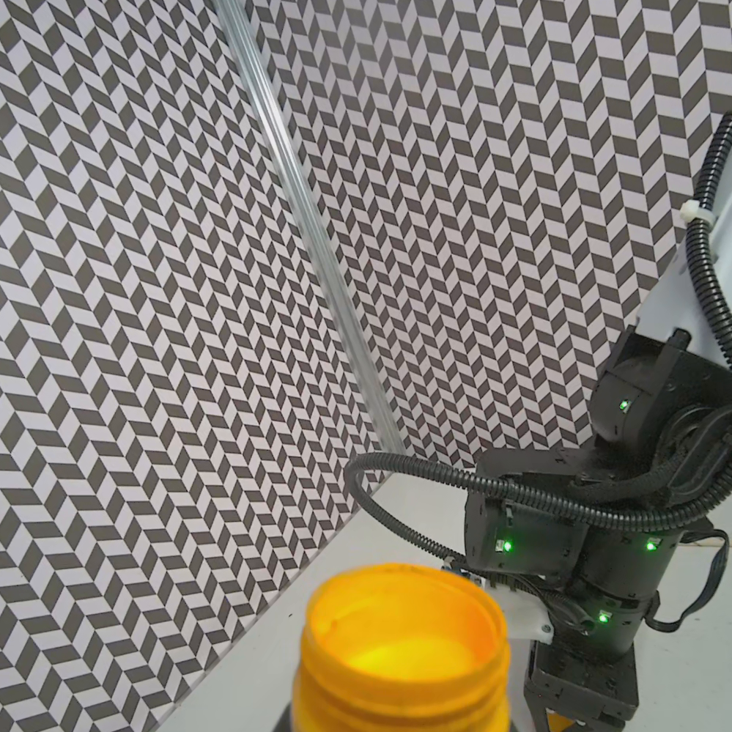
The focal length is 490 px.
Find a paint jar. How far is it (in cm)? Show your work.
Position in the image: (401, 721)
Edges: (292, 701), (507, 701)
Apparent size = 507 − 292 = 215 px
Actual size ≈ 3.0 cm
Distance from the camera = focal length × actual size ÷ apparent size = 490 × 3.0 ÷ 215 = 6.8 cm
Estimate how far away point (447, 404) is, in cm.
86.4
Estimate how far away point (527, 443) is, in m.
0.815
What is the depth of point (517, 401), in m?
0.792
